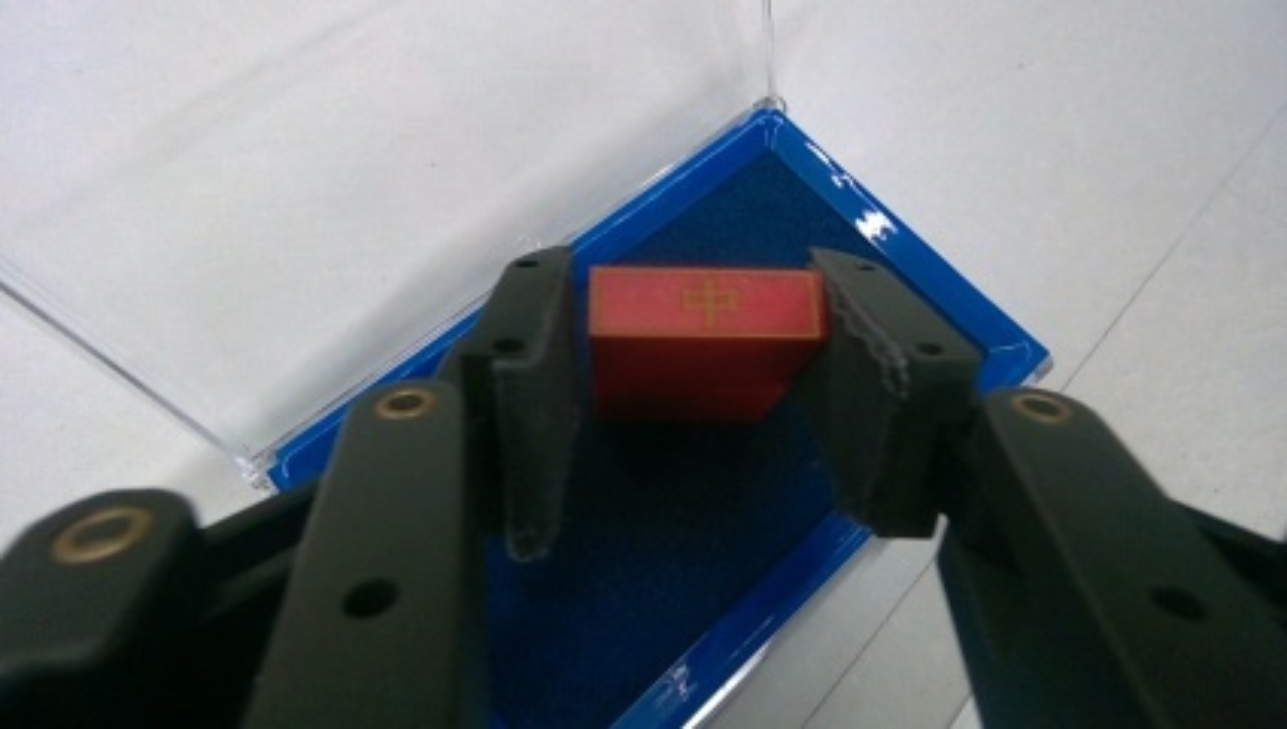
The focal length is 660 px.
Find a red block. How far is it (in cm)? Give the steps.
Position in the image: (705, 344)
Opposite edges: (590, 344), (821, 344)
Apparent size = 821 - 590 = 231 px
True size ~ 2.9 cm
Depth = focal length * true size / apparent size = 660 * 2.9 / 231 = 8.3 cm
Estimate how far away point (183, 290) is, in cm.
14.9
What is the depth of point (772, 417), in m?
0.129
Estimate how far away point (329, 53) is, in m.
0.174
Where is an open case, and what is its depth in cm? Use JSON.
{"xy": [684, 514], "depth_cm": 12.2}
